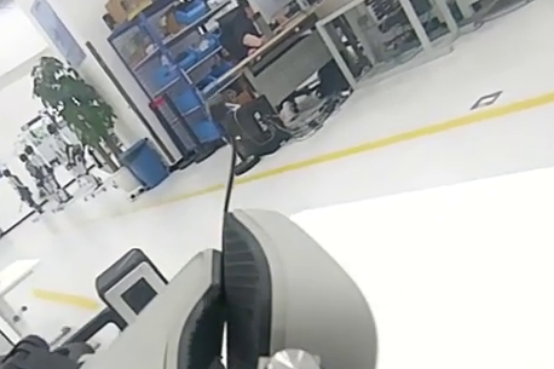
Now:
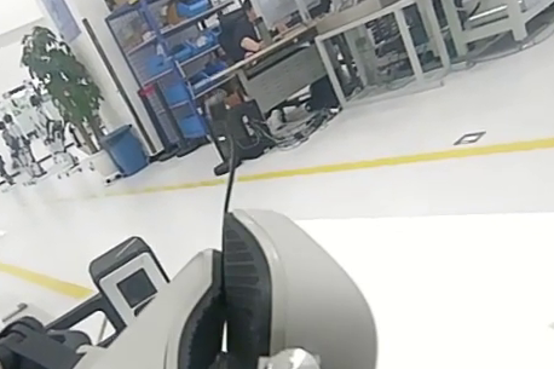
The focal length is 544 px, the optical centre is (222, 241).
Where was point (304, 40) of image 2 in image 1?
[305, 28]
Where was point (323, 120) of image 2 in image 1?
[336, 104]
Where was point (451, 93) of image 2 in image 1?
[462, 57]
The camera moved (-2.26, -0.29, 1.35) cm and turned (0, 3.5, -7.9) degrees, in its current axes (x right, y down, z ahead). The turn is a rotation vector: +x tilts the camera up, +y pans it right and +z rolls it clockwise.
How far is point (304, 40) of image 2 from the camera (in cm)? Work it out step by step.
Same point in image 1: (305, 28)
Lens distortion: small
With the camera's turn undone = (305, 28) rotated by (0, -3.5, 7.9) degrees = (300, 41)
Parallax in x = 300 - 304 = -4 px, too small to triangulate
Depth ~ 407.7 cm
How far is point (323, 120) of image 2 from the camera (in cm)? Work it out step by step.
Same point in image 1: (336, 104)
Lens distortion: small
With the camera's turn undone = (336, 104) rotated by (0, -3.5, 7.9) degrees = (319, 120)
Parallax in x = 319 - 323 = -4 px, too small to triangulate
Depth ~ 405.5 cm
